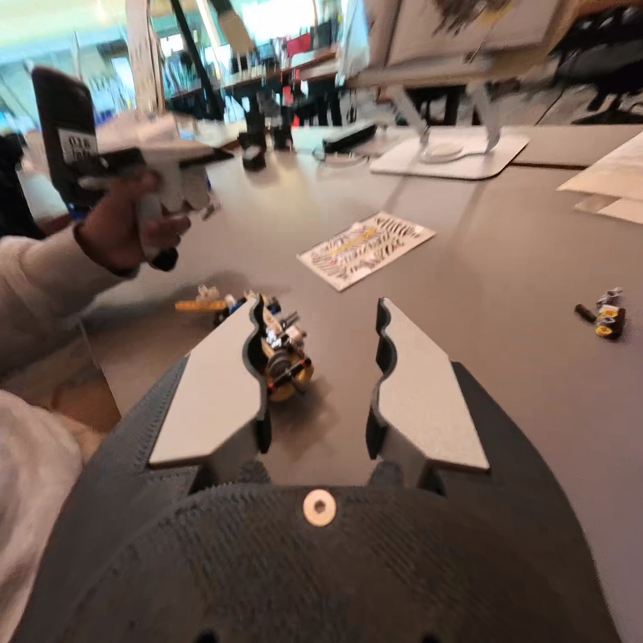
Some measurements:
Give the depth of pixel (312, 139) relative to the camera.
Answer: 76.1 centimeters
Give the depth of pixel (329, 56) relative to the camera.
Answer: 224.6 centimeters
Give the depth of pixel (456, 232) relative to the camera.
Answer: 32.4 centimeters
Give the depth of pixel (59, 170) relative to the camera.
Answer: 28.2 centimeters
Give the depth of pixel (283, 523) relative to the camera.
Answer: 4.8 centimeters
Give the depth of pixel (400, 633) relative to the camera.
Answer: 3.7 centimeters
